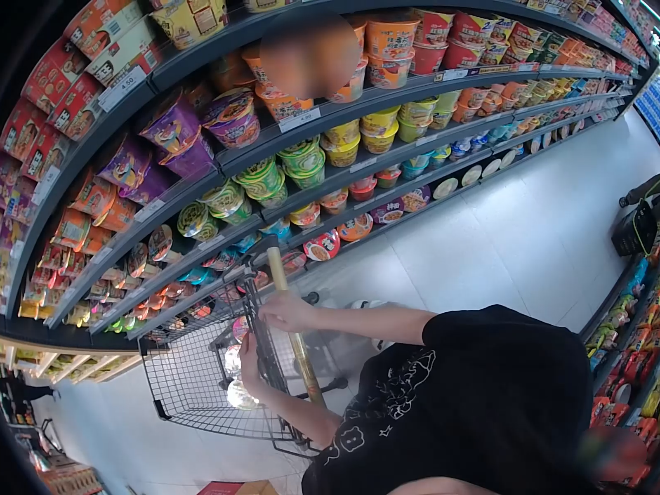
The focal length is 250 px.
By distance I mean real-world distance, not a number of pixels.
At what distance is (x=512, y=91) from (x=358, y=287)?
1.310 metres

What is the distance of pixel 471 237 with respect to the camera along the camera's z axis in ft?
4.859

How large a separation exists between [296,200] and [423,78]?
56.7cm

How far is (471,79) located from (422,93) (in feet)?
0.633

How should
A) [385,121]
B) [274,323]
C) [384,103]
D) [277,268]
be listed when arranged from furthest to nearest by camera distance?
[385,121]
[384,103]
[277,268]
[274,323]

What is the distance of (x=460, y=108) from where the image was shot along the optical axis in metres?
0.798

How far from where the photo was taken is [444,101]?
2.370ft

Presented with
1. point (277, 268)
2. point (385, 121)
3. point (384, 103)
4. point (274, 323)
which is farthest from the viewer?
point (385, 121)

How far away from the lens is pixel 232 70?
54.3cm

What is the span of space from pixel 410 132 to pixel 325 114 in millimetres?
398

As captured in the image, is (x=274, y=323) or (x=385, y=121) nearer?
(x=274, y=323)

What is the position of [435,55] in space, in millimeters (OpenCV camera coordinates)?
(276, -540, 508)

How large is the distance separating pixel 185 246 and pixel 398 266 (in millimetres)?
1141

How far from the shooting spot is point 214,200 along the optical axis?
66.4cm

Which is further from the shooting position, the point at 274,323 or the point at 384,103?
the point at 384,103

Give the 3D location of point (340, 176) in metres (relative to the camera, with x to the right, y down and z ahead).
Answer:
(0.033, -0.240, 0.831)

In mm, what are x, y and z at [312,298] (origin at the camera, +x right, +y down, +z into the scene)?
(-96, 270, 1324)

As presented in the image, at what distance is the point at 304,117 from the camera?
1.781 ft

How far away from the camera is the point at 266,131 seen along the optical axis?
0.565 m

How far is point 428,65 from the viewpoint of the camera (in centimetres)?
54.4

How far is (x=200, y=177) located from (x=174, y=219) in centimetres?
29.7

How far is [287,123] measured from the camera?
53.6 cm
